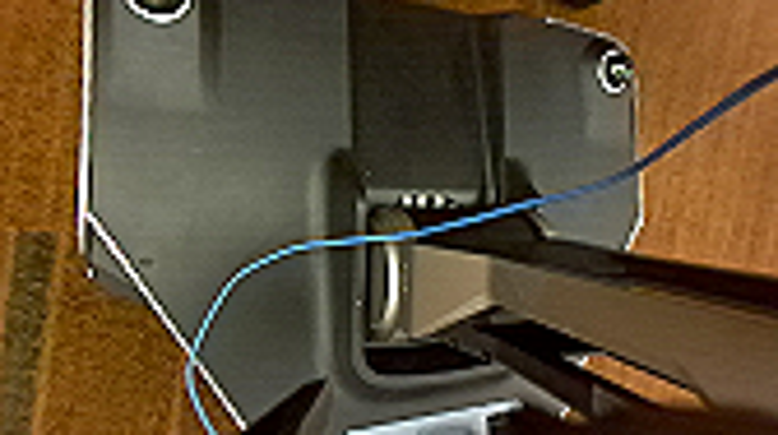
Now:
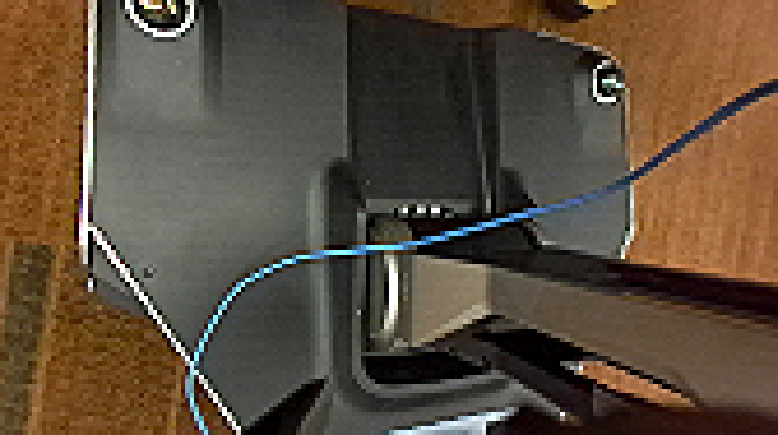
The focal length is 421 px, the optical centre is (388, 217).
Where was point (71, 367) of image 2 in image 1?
[76, 354]
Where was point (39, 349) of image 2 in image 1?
[43, 335]
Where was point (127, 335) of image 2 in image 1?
[130, 322]
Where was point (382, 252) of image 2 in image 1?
[381, 242]
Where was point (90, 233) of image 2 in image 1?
[89, 224]
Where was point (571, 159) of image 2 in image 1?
[578, 150]
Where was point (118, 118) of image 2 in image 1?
[115, 105]
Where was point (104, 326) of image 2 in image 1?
[107, 313]
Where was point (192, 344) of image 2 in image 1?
[192, 333]
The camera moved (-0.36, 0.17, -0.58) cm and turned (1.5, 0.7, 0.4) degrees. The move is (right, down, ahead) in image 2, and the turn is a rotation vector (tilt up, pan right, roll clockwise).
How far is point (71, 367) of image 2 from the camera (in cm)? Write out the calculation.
Match in image 1: (76, 354)
Lens distortion: small
Without the rotation = (76, 354) rotated by (-1.5, -0.7, -0.4) degrees = (66, 370)
Parallax in x = 66 - 71 = -5 px, too small to triangulate
Estimated depth ≈ 59.8 cm
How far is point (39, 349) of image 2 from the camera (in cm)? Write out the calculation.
Match in image 1: (43, 335)
Lens distortion: small
Without the rotation = (43, 335) rotated by (-1.5, -0.7, -0.4) degrees = (32, 351)
Parallax in x = 32 - 39 = -7 px, too small to triangulate
Estimated depth ≈ 58.2 cm
